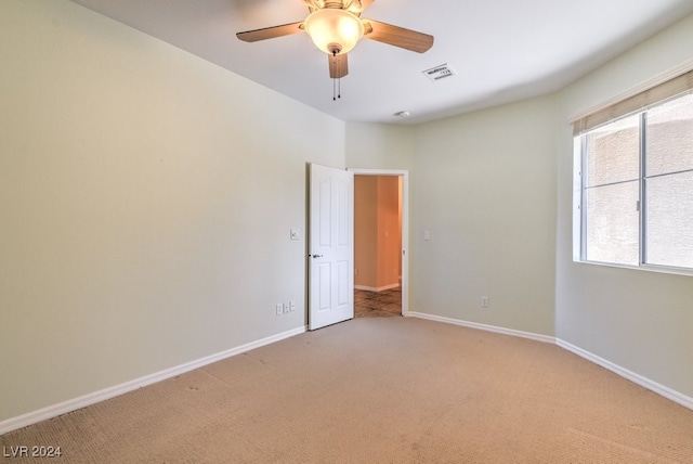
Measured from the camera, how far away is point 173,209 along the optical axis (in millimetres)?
2750

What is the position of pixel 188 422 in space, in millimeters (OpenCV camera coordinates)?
(-980, 1182, 2102)

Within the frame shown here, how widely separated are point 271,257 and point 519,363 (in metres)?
2.58

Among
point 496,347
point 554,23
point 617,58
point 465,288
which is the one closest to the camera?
point 554,23

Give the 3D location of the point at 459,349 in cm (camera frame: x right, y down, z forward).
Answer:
(113, 118, 339)

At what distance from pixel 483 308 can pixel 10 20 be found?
4.73 m

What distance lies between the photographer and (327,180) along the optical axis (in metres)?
4.20

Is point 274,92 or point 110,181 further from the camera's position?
point 274,92

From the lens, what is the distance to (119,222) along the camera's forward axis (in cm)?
244

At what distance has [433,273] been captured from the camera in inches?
177

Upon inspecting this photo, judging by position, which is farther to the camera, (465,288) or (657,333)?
(465,288)

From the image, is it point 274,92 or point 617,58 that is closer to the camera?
point 617,58

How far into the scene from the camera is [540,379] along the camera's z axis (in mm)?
2709

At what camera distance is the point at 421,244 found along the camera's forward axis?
461 cm

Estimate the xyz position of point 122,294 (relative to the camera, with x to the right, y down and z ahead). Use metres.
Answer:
(-1.62, 0.45, 2.45)

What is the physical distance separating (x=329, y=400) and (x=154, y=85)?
272 centimetres

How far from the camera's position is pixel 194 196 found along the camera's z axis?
2.89 metres

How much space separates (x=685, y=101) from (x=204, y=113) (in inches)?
146

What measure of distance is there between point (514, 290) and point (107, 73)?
14.1 feet

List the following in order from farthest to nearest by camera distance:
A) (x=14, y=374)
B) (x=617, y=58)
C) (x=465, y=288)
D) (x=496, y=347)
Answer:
(x=465, y=288) > (x=496, y=347) > (x=617, y=58) > (x=14, y=374)

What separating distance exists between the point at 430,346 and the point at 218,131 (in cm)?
294

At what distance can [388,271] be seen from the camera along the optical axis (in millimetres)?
6887

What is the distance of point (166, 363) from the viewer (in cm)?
270
